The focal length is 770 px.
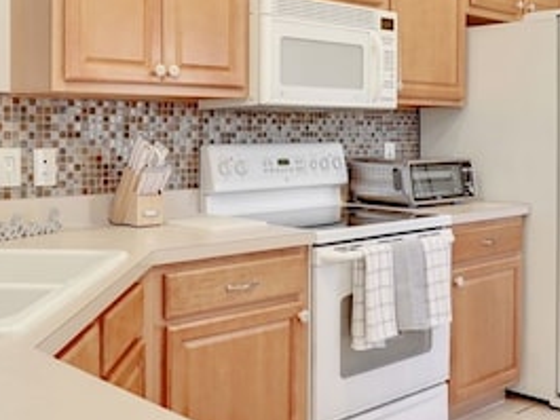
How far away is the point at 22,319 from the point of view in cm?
125

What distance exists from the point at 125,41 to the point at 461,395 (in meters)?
2.03

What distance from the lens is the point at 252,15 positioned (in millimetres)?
2685

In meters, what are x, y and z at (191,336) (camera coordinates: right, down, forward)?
(-0.26, 0.36, 2.23)

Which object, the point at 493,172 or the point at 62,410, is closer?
the point at 62,410

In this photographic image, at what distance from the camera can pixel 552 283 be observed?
3.67 metres

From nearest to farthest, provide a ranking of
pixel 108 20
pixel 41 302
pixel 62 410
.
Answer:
pixel 62 410 → pixel 41 302 → pixel 108 20

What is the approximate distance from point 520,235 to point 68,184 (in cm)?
212

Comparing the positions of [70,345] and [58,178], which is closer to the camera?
[70,345]

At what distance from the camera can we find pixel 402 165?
11.2 feet

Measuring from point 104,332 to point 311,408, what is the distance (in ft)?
3.56

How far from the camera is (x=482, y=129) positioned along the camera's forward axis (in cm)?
384

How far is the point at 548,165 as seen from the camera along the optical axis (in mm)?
3645

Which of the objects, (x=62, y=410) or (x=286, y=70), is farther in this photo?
(x=286, y=70)

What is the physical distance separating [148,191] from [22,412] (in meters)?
1.71

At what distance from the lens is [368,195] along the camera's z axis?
3.51m

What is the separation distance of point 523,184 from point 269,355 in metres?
1.78

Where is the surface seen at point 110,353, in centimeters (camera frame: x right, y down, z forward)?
(-40, 34, 178)

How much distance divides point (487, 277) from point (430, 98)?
0.82 m

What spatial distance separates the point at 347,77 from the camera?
3063 millimetres

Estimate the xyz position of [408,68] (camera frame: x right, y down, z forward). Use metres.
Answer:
(0.54, -0.62, 3.47)

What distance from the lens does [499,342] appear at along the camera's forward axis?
3.61 m

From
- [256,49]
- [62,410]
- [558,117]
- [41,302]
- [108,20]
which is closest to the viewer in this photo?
[62,410]
